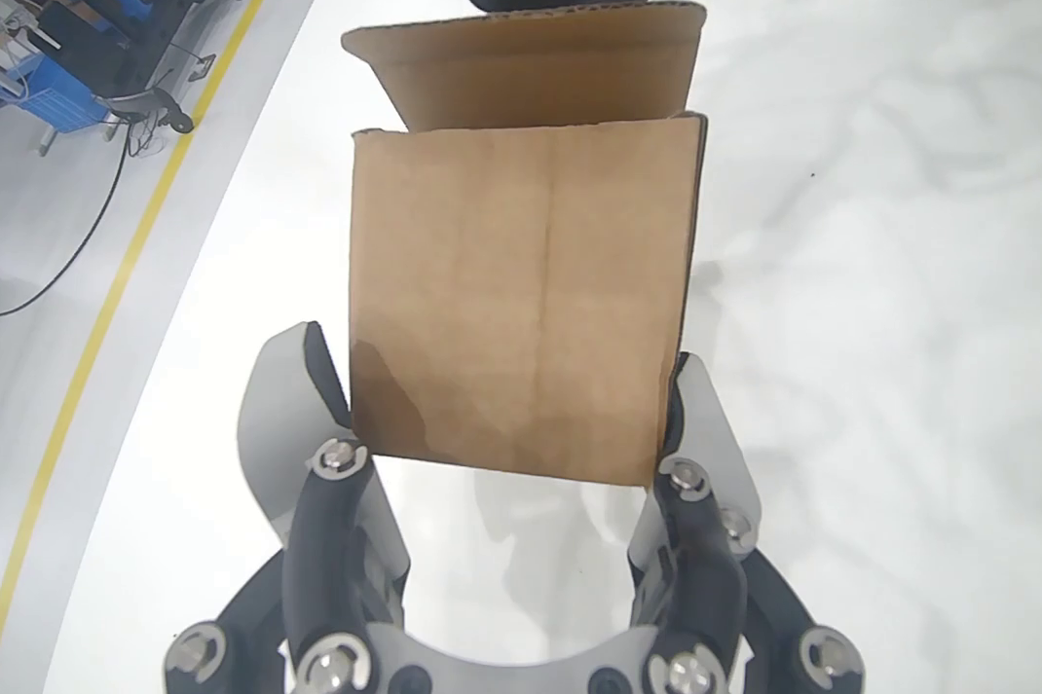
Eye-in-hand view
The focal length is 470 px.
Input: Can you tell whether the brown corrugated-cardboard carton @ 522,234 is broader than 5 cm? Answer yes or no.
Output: Yes
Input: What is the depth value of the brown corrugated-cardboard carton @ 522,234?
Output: 11.3 cm
